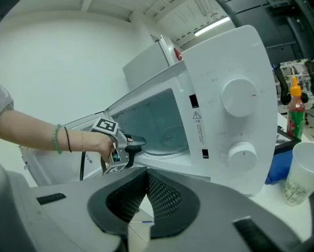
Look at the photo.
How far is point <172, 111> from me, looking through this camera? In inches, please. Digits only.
18.9
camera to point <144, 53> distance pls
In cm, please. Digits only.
75.4
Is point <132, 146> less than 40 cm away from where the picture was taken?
yes
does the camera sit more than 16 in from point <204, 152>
no
